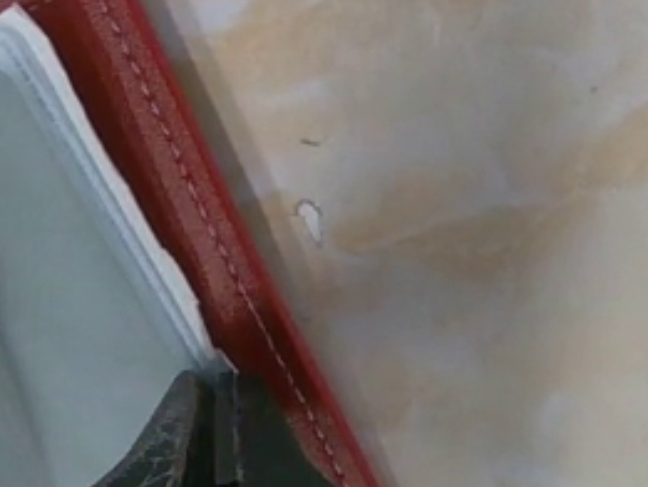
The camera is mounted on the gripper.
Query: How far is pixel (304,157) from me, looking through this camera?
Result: approx. 14 cm
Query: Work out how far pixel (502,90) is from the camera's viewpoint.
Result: approx. 14 cm
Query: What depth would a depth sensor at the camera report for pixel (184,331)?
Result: approx. 15 cm
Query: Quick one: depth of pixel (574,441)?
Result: approx. 15 cm
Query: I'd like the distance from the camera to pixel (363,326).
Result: approx. 15 cm
